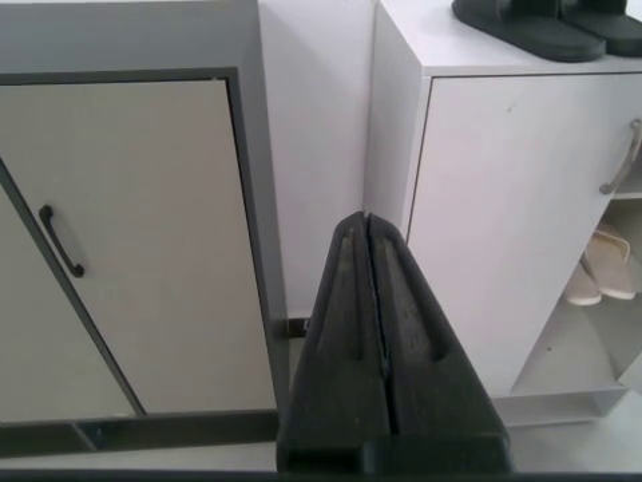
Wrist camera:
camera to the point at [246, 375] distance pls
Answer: Maybe 684 mm.
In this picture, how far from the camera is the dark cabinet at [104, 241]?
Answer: Maybe 491 mm.
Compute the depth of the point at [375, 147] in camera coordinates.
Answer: I'd estimate 645 mm.
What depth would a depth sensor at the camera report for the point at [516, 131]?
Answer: Roughly 426 mm.
